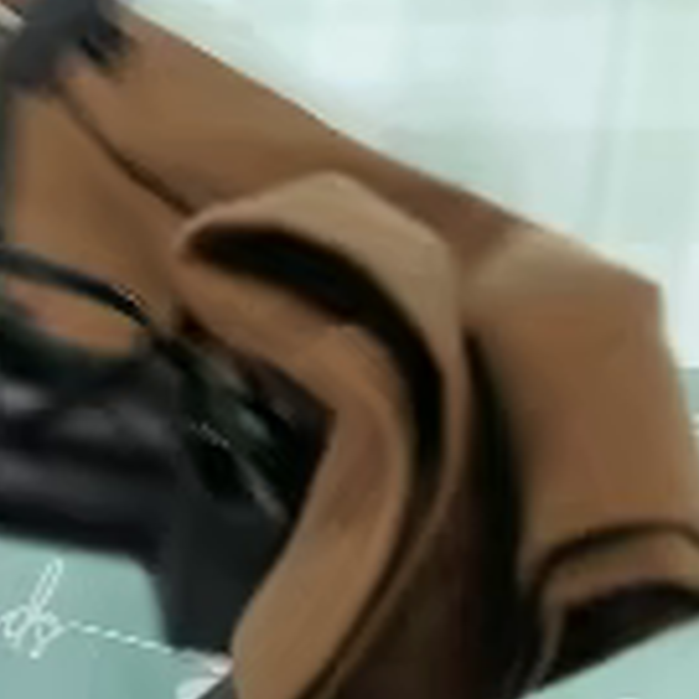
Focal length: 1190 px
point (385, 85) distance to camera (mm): 466
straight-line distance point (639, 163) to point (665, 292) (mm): 46
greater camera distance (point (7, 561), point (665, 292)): point (7, 561)
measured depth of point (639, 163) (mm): 418
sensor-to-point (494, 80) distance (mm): 446
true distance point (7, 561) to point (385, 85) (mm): 264
